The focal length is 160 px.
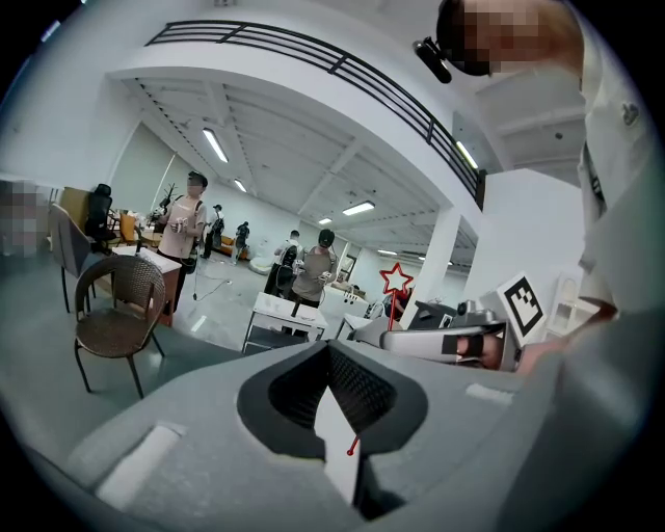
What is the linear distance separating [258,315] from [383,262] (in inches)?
178.82

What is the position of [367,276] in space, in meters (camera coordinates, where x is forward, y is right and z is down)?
(4.995, 1.236, 0.458)

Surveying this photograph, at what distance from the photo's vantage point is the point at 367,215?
13.642 feet

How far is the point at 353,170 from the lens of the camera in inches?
95.47

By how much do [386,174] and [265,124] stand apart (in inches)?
79.85

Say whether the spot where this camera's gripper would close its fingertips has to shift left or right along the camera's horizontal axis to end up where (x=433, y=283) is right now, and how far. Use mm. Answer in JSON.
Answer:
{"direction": "right", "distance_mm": 1292}

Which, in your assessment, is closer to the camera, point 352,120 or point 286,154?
point 352,120

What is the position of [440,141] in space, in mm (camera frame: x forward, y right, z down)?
(1741, 1695, -1858)

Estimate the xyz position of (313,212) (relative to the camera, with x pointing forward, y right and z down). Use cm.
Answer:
(488.3, -51.6, -162.4)

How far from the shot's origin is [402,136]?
1354mm

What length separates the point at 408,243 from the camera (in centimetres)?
457.8

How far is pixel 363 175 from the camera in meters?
2.441

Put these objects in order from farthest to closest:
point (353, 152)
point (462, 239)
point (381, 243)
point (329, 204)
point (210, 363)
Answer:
point (381, 243)
point (329, 204)
point (462, 239)
point (353, 152)
point (210, 363)

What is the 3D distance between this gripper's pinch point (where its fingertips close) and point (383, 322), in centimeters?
133.6

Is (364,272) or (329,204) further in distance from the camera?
(364,272)

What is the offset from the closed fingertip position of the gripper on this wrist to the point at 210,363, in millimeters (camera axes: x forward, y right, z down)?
(821, -943, 738)

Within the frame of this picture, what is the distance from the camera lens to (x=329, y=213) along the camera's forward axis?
4674 millimetres

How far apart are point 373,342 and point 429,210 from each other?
263.0 cm

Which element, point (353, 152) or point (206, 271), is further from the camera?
point (206, 271)

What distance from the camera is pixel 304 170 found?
3.015 meters

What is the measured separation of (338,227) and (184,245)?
13.153ft

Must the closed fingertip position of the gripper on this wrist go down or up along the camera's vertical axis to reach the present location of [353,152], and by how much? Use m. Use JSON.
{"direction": "up", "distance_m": 1.453}

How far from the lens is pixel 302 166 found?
2.856 m

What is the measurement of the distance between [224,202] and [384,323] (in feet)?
19.143

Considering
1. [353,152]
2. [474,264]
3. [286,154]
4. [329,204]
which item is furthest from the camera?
[329,204]

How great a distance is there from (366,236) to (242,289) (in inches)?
146.68

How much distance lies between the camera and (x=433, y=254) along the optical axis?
6.059ft
